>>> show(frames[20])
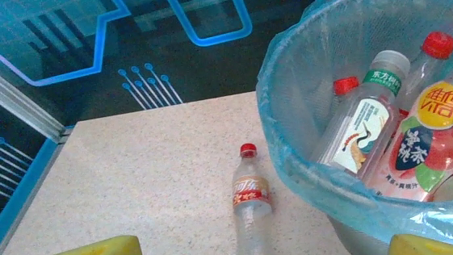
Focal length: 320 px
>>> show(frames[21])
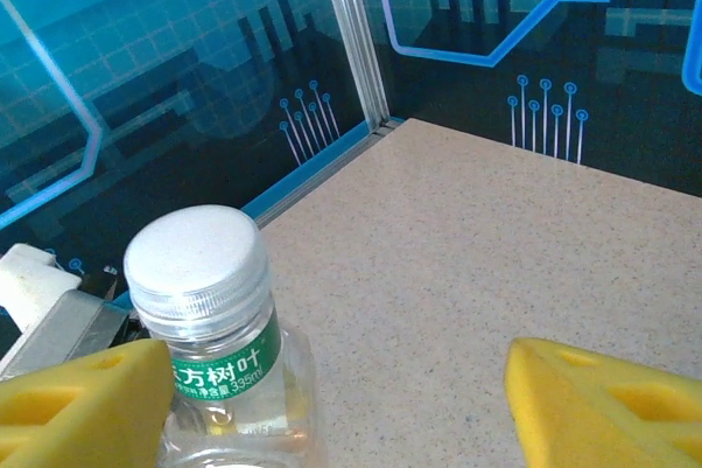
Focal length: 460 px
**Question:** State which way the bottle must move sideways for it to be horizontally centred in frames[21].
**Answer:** right

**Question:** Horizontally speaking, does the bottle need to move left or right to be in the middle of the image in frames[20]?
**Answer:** left

